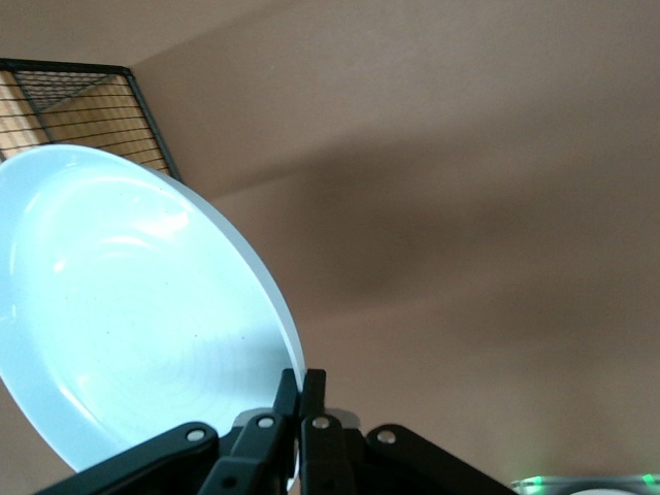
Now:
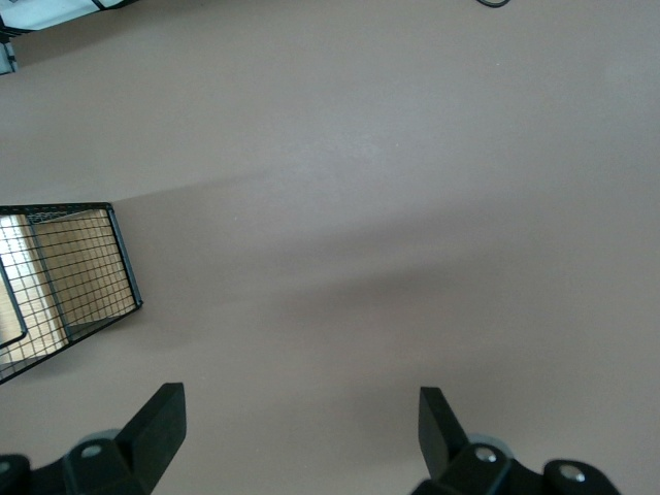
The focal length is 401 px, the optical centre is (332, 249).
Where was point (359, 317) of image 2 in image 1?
[439, 185]
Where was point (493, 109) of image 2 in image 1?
out of view
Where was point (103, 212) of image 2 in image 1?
[122, 80]
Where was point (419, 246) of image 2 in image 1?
[525, 77]
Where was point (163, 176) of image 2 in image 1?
[180, 23]
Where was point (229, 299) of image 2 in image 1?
[277, 174]
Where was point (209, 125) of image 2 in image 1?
out of view
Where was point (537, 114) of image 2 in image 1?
out of view
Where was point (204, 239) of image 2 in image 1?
[239, 101]
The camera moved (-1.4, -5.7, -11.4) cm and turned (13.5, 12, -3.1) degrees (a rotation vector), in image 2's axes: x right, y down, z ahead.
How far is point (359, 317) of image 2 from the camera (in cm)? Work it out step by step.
In image 1: (439, 185)
Lens distortion: small
Corrected for the turn = (439, 185) rotated by (-13.5, -12, 3.1) degrees = (352, 284)
Disparity in y = 284 − 317 = -33 px
Pixels from centre = 284 − 249 = 35 px
Depth = (focal length × move down − pixels from centre × move ahead) / disparity = (401 × (-5.7) − 35 × (-11.4)) / (-33) = (-2285.7 − (-399)) / (-33) = -1886.7 / (-33) = 57.2 cm
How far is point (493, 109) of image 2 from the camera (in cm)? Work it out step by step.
In image 1: out of view, so can't triangulate
Depth ≈ 51.5 cm
